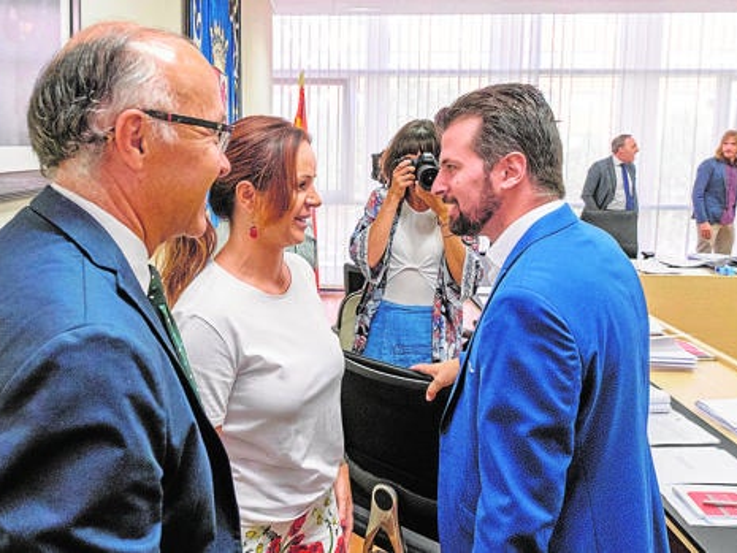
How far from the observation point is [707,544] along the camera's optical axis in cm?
140

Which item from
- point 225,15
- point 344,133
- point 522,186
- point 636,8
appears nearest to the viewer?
point 522,186

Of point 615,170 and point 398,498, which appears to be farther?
point 615,170

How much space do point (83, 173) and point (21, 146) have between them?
564 millimetres

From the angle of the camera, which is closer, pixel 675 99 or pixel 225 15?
pixel 225 15

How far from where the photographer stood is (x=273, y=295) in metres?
1.39

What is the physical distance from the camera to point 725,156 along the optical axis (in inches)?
271

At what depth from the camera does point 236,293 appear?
4.33ft

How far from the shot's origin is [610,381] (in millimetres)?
1187

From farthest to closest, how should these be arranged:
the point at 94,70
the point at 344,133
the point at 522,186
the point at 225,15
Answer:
1. the point at 344,133
2. the point at 225,15
3. the point at 522,186
4. the point at 94,70

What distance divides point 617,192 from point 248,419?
6.24 metres

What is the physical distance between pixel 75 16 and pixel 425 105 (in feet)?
21.8

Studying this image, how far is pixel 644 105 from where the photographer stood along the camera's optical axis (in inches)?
304

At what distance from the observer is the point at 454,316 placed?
2.52 metres

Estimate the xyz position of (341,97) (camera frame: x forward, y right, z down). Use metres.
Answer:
(7.92, -0.29, -1.91)

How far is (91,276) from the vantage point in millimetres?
684

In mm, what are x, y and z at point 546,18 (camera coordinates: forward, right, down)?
(7690, 1833, -2668)

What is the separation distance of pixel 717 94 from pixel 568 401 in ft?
24.9

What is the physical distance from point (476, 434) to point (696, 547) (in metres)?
0.52

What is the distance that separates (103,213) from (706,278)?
15.1 ft

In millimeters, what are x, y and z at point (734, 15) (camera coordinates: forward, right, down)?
(7559, 3711, -2651)

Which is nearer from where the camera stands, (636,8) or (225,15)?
(225,15)

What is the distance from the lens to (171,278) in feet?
5.07
